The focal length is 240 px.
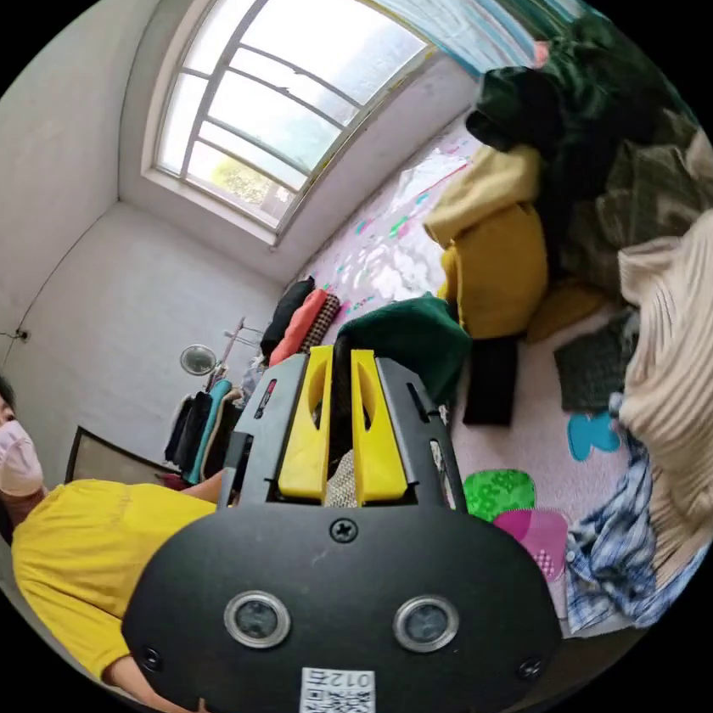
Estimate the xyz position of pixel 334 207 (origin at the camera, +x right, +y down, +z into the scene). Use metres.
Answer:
(-0.182, -1.370, 1.935)

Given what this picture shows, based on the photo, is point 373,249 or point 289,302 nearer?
point 373,249

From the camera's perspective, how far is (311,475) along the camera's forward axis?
0.208 feet

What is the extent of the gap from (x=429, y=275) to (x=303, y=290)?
1.056m

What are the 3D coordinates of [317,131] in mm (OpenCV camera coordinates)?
(-301, -1934, 1472)

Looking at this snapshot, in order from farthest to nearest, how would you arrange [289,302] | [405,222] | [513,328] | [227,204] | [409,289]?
[227,204], [289,302], [405,222], [409,289], [513,328]

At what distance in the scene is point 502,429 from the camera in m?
0.395

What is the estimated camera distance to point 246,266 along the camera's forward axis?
271.5 centimetres

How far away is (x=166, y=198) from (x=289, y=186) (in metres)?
1.475

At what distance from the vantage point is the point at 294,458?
0.220 ft

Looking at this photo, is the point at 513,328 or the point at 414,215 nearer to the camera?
the point at 513,328

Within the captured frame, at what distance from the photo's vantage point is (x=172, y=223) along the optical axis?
81.98 inches

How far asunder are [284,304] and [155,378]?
5.129ft

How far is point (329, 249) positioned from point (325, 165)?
2.548ft

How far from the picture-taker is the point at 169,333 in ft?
6.498

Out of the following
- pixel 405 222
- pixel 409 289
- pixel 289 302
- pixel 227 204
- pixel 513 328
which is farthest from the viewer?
pixel 227 204

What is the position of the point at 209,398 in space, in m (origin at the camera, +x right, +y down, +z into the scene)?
(-0.676, 0.201, 0.963)

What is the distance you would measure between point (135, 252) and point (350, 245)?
97.10 inches

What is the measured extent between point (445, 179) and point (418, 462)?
1293mm

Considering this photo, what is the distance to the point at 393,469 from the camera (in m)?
0.067

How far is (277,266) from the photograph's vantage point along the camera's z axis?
2.678 meters

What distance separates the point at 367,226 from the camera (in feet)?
4.857
